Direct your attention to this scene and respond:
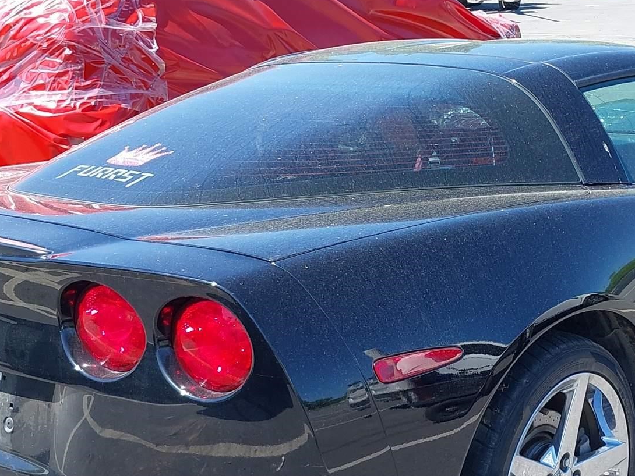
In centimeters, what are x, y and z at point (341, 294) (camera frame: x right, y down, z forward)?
(5, 11, 244)

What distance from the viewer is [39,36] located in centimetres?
627

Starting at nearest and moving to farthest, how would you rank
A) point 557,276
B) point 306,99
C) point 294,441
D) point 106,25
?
point 294,441
point 557,276
point 306,99
point 106,25

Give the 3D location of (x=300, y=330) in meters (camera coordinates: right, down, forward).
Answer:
(-0.03, 0.18, 2.34)

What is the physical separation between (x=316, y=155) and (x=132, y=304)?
0.83m

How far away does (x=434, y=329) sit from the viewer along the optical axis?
2.53m

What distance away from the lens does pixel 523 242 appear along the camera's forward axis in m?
2.84

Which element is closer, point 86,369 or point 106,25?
point 86,369

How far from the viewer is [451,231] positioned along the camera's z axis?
2735 millimetres

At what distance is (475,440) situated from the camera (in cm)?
264

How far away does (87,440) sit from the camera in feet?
8.25

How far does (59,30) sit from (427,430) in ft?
14.1

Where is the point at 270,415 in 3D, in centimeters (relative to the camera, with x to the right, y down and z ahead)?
(-9, 34, 231)

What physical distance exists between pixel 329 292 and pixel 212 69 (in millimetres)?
4444

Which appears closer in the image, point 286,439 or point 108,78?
point 286,439

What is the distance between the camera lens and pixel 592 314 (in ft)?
9.83

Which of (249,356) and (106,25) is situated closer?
(249,356)

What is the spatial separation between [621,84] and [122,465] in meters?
1.93

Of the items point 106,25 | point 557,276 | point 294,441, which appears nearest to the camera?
point 294,441

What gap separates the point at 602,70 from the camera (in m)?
3.48

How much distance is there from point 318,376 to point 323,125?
40.7 inches

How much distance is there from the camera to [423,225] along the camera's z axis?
107 inches

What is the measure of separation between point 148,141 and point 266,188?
582 millimetres
